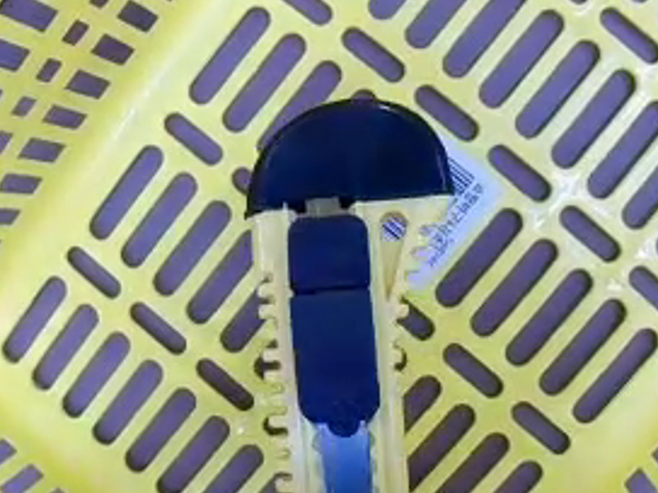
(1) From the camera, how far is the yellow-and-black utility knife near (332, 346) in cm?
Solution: 13.7 centimetres.
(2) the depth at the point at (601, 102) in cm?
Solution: Estimated at 25.1 centimetres.
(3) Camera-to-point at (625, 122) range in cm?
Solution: It's 24.8 centimetres away.
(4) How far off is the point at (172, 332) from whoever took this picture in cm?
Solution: 27.1 centimetres from the camera.
